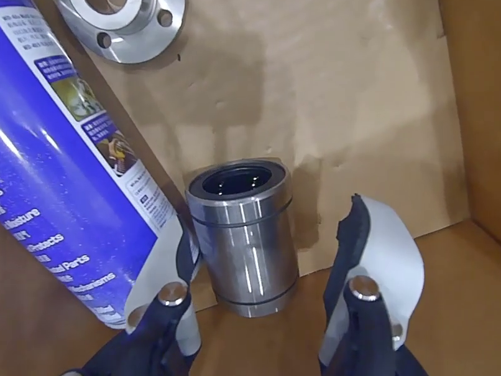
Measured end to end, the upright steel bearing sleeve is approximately 0.08m.
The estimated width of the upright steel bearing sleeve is 0.05m.
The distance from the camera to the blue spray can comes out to 0.10m.
